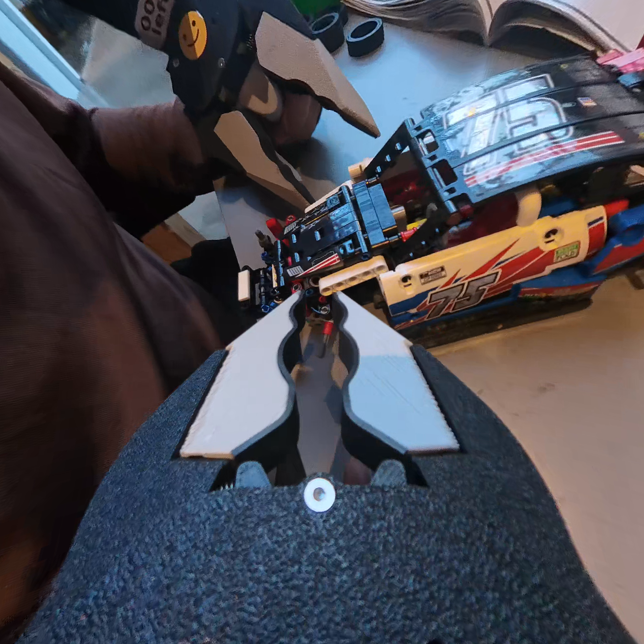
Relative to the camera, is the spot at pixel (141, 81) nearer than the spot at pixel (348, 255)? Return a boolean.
false

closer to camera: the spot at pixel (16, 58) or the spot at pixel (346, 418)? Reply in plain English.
Between the spot at pixel (16, 58) and the spot at pixel (346, 418), the one more in the foreground is the spot at pixel (346, 418).

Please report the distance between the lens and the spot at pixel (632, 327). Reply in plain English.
The distance between the camera and the spot at pixel (632, 327) comes out to 0.133m.

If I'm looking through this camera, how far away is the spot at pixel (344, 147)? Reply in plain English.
Seen from the camera, the spot at pixel (344, 147) lies at a depth of 0.261m.

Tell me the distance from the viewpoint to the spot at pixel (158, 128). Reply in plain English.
The depth of the spot at pixel (158, 128) is 0.300m.

